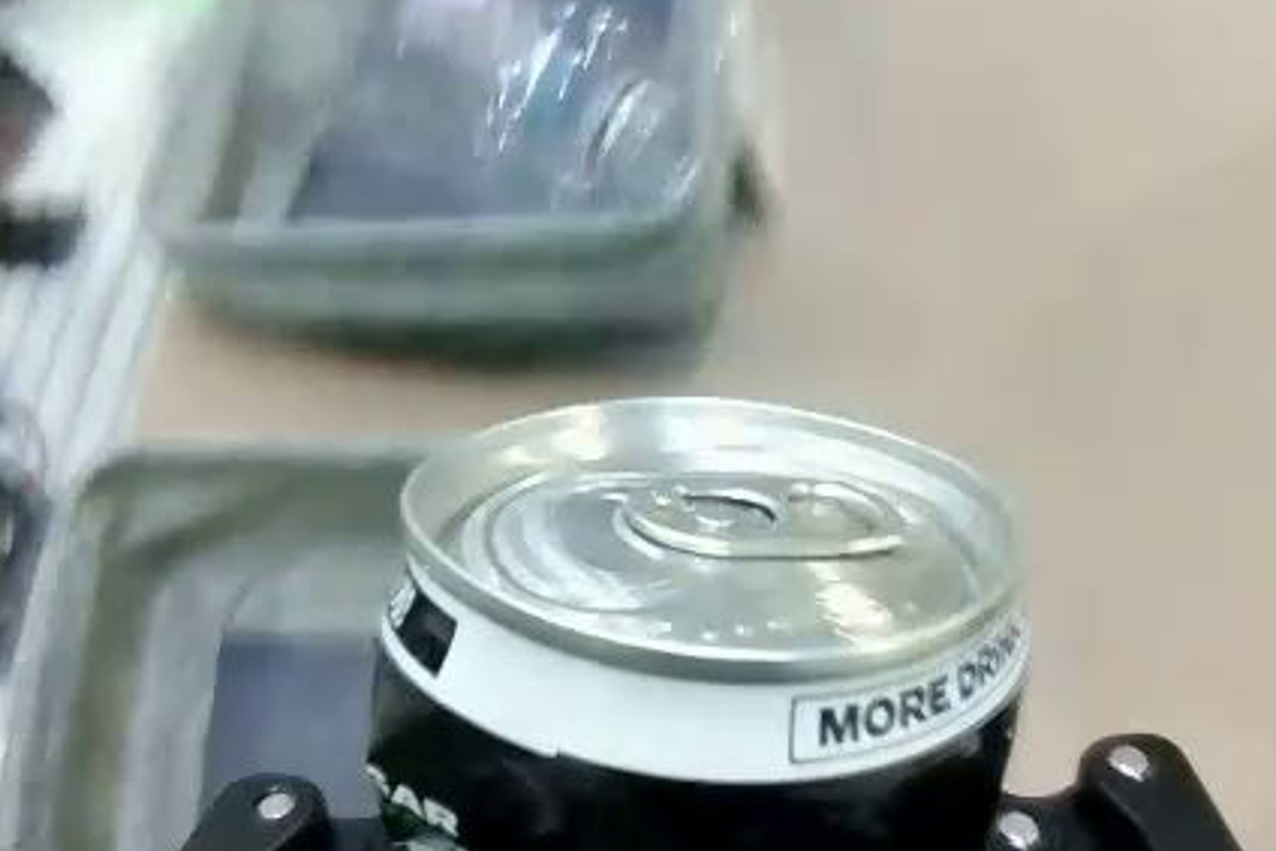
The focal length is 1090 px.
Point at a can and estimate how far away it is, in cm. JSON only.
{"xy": [696, 681], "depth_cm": 8.5}
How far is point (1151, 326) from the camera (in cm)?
44.5
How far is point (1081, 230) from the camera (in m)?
0.470
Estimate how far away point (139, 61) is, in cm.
72.3
